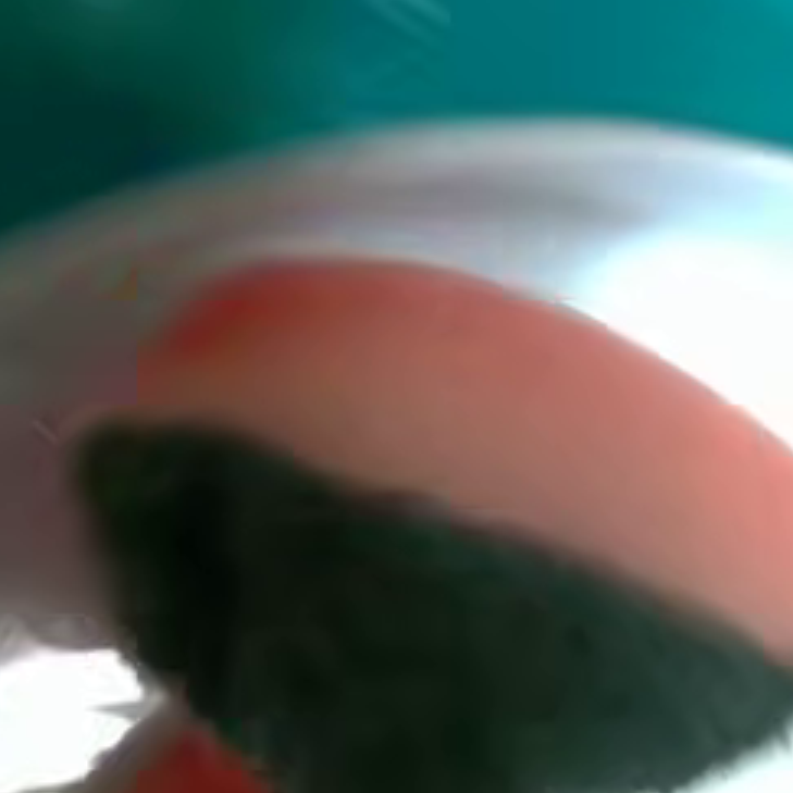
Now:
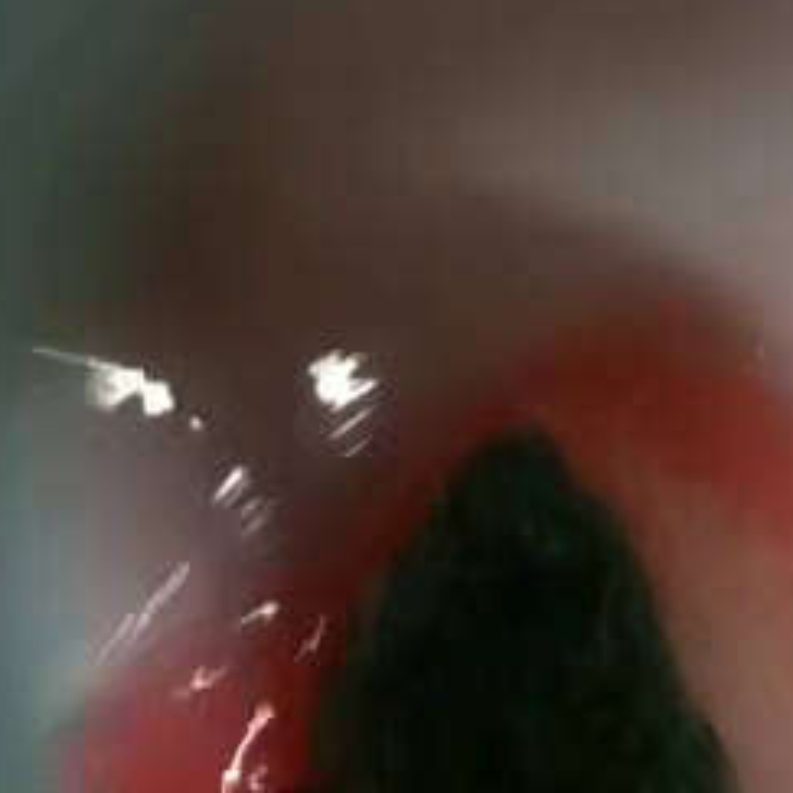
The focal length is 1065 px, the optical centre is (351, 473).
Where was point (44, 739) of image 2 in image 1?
out of view
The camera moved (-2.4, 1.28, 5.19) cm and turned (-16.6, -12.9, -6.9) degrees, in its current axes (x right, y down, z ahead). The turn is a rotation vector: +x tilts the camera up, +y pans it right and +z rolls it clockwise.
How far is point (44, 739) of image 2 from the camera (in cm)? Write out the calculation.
Match in image 1: out of view, so can't triangulate
Depth ≈ 10.3 cm
